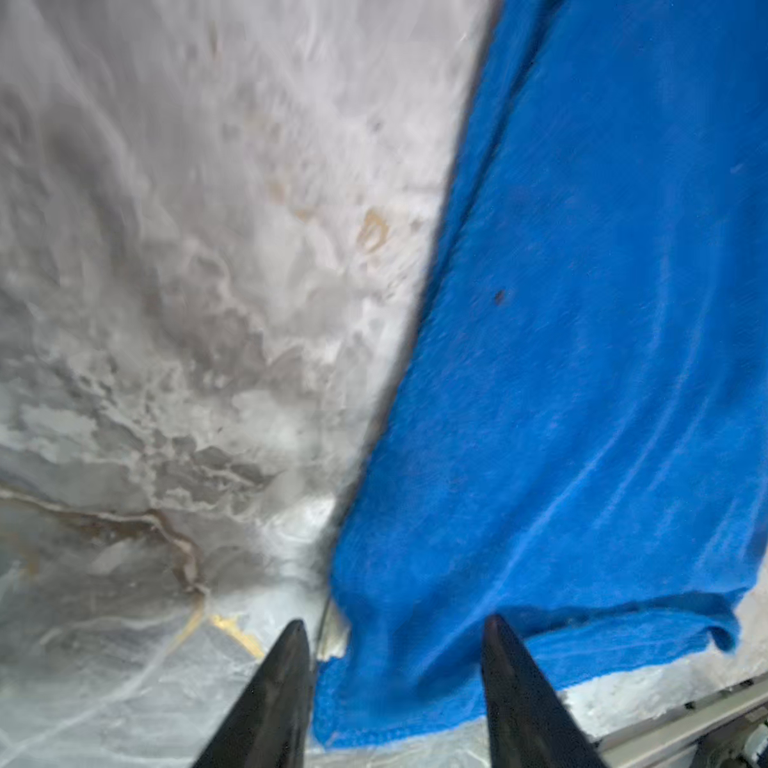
Ignoring sideways offset, the blue towel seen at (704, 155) is ahead of the fingertips along the gripper's axis by 8.4 cm.
Centering the claw on the blue towel means moving it 9.6 cm to the right and 9.0 cm up.
